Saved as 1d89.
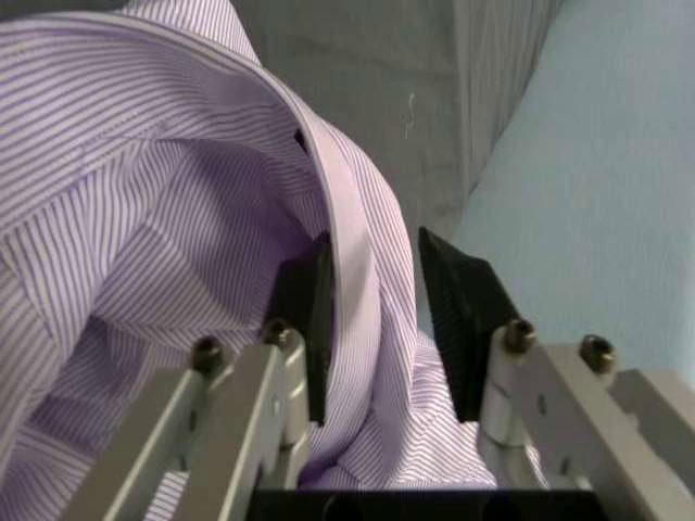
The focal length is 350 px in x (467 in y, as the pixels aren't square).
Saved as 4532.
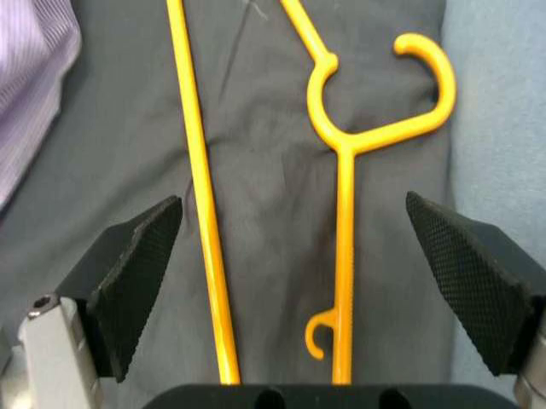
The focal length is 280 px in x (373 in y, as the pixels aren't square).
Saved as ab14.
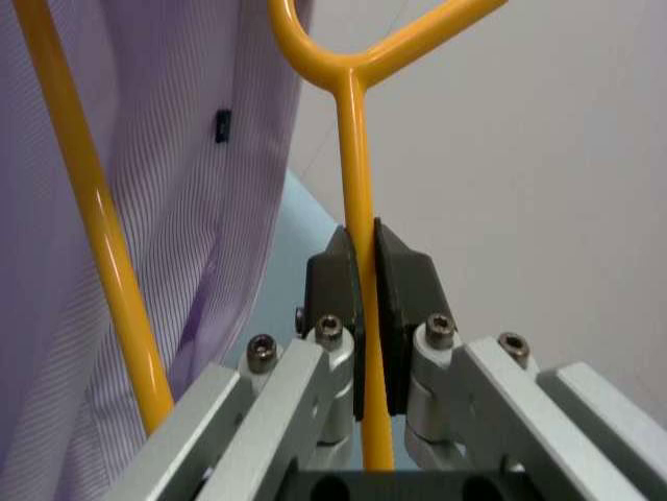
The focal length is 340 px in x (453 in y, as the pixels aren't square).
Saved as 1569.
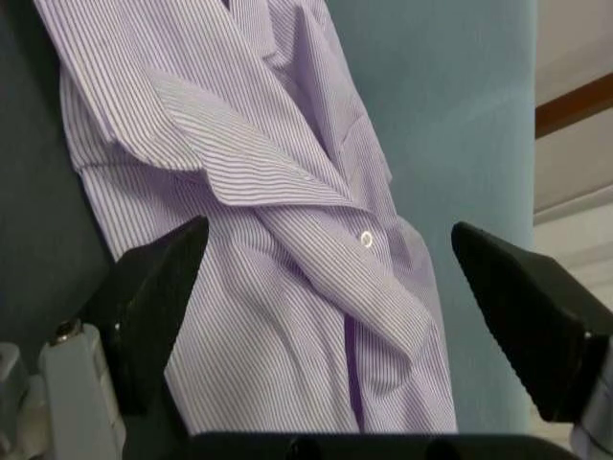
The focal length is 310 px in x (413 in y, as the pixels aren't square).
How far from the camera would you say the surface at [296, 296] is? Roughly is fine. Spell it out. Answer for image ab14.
Five hundred forty millimetres.
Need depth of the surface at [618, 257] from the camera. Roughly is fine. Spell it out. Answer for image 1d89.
Five hundred forty-five millimetres.
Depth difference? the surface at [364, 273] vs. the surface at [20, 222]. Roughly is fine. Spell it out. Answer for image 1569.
Seventy-nine millimetres.
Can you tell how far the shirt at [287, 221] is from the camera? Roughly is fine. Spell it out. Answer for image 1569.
One hundred seventy-five millimetres.
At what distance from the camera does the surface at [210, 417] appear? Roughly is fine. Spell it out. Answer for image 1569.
One hundred thirty-six millimetres.
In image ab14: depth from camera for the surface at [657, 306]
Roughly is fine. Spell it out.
Five hundred sixty millimetres.
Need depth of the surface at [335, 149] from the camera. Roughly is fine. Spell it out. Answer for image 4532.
One hundred seventy-four millimetres.
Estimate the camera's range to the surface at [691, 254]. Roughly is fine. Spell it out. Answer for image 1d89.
Five hundred twenty-three millimetres.
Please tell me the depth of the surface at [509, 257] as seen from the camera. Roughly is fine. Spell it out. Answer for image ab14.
Six hundred millimetres.
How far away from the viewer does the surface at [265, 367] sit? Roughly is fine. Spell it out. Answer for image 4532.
One hundred seventy-two millimetres.
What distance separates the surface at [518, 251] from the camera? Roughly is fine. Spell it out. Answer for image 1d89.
Five hundred ninety-two millimetres.
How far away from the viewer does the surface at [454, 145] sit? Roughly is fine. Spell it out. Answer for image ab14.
Five hundred ninety-eight millimetres.
